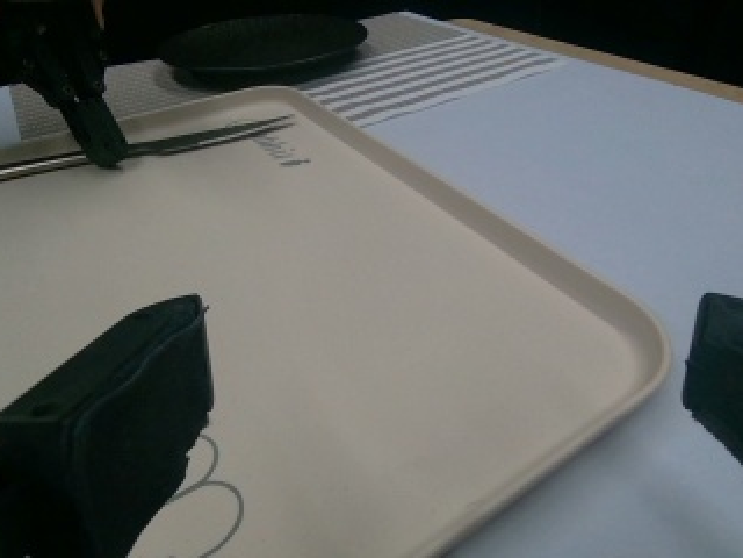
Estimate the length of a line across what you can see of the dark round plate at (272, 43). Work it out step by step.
True span: about 20.4 cm
Edges: (160, 52), (364, 37)
Apparent span = sqrt((364 - 160)^2 + (52 - 37)^2) = 205 px
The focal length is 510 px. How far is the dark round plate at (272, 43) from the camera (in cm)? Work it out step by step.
Distance = focal length * true span / apparent span = 510 * 20.4 / 205 = 50.8 cm
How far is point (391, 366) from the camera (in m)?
0.20
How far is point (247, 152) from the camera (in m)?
0.35
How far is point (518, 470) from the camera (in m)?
0.16
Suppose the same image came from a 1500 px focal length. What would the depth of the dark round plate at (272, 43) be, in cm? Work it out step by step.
Distance = focal length * true span / apparent span = 1500 * 20.4 / 205 = 149.3 cm
